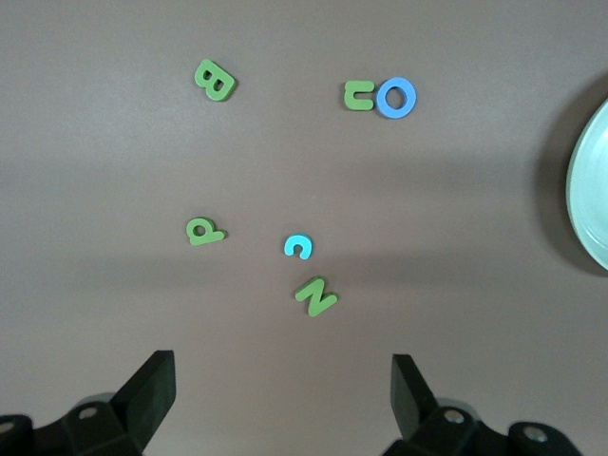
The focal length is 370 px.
Of pixel column 65, row 393 and pixel column 42, row 148, the more distant from the viewpoint is pixel column 65, row 393.
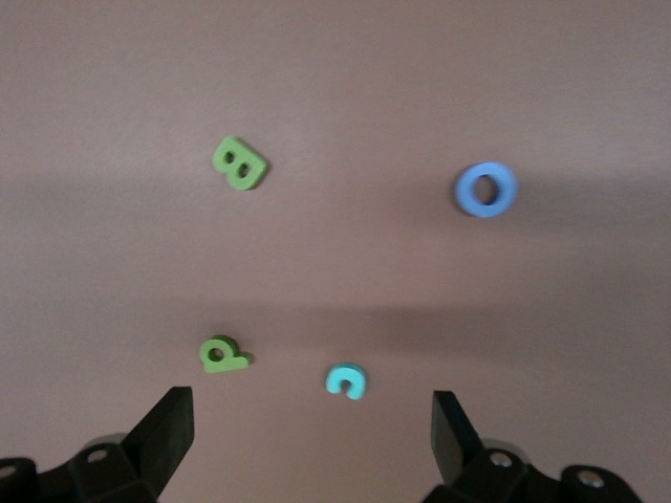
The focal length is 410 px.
Of pixel column 73, row 109 and pixel column 620, row 481, the more distant from the viewpoint is pixel column 73, row 109.
